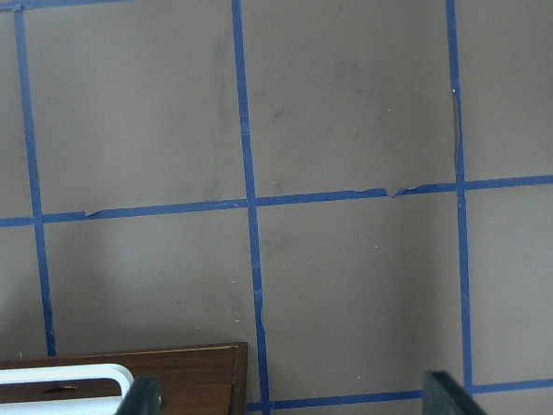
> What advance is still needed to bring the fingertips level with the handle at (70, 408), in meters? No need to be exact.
0.17
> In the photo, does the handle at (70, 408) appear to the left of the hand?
yes
